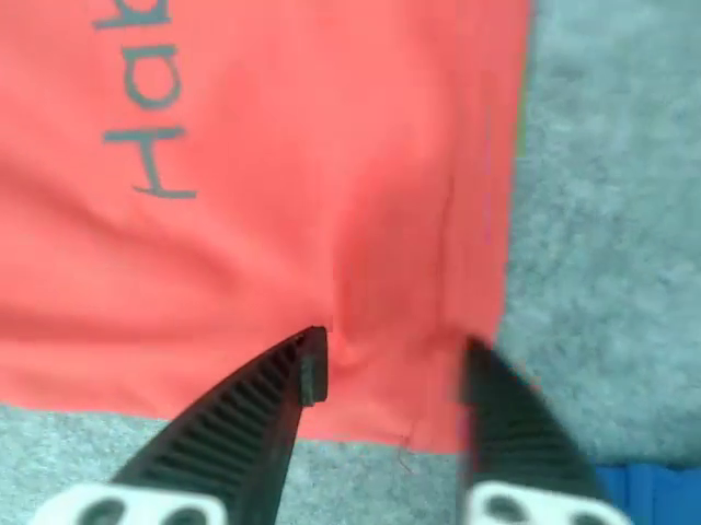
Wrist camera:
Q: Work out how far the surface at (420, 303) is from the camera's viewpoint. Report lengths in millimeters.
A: Approximately 131 millimeters.
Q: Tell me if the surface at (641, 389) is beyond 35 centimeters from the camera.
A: No
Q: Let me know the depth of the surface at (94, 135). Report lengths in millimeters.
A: It's 118 millimeters away.
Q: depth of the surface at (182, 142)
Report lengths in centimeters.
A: Around 11.8 centimeters.
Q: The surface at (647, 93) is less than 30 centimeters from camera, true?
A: Yes
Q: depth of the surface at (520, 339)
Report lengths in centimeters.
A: It's roughly 14.5 centimeters from the lens.
